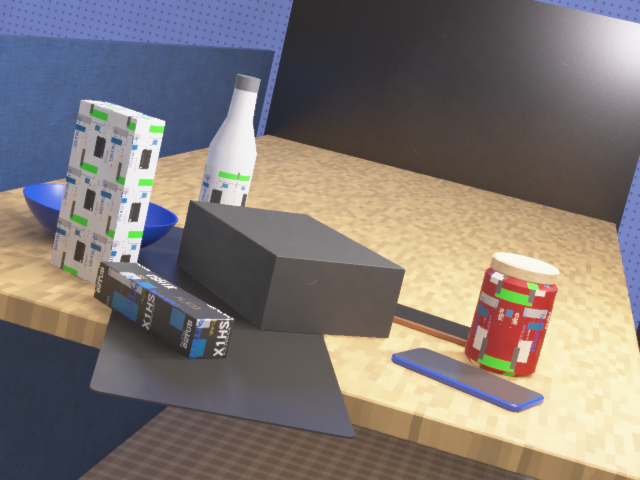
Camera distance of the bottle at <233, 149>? ~1.46 meters
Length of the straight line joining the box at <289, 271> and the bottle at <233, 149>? ~0.29 meters
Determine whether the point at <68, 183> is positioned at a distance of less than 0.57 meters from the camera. no
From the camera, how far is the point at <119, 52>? ~1.97 meters
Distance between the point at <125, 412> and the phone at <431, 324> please ~1.28 meters
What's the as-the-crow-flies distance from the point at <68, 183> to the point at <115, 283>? ~0.16 meters
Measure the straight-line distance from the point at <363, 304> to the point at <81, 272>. ~0.30 meters
